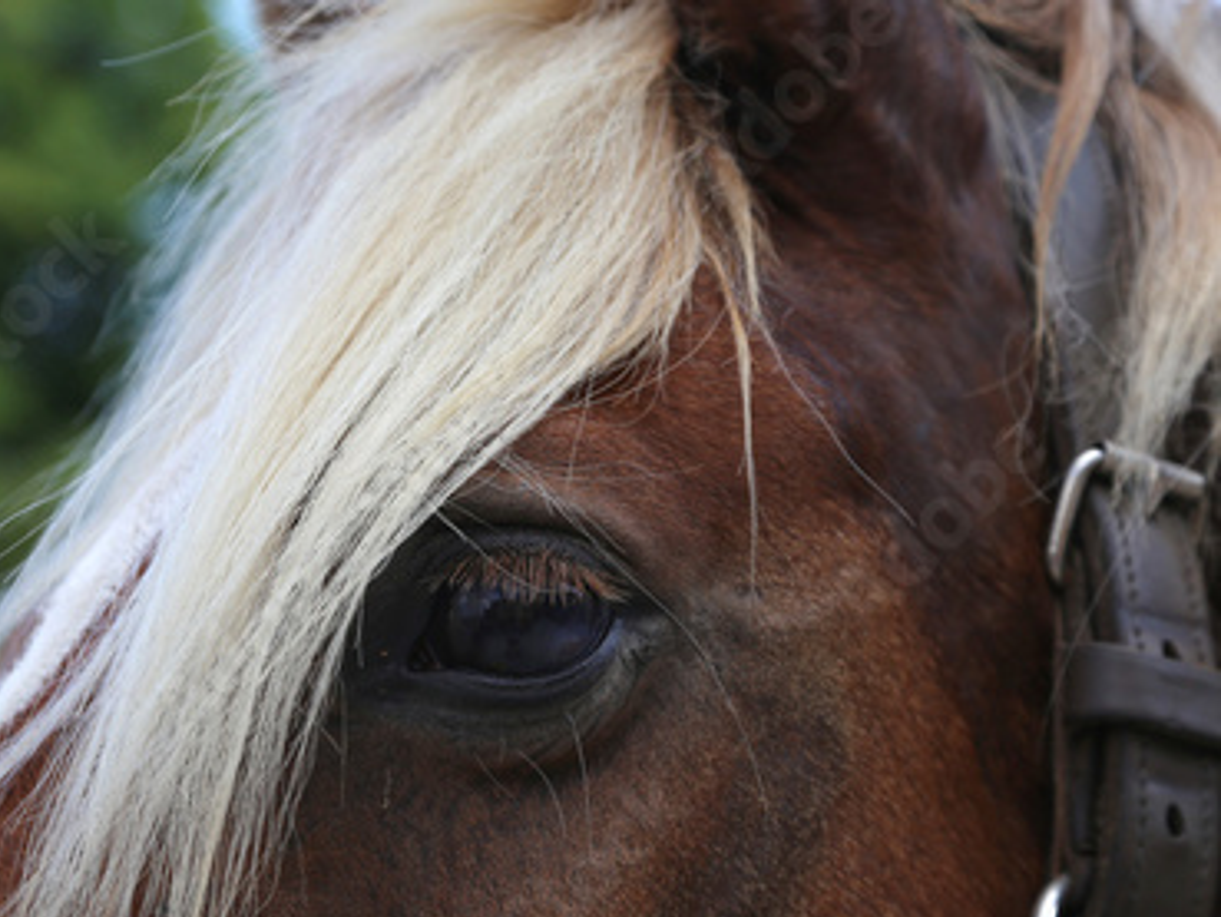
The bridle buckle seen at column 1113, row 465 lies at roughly 49.3cm from the camera.
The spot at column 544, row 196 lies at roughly 50.5cm from the camera.
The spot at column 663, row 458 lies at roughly 47.5cm from the camera.
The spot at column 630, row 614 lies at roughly 47.0cm from the camera.
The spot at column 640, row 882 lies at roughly 46.0cm from the camera.
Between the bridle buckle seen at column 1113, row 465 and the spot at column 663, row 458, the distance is 10.5cm.
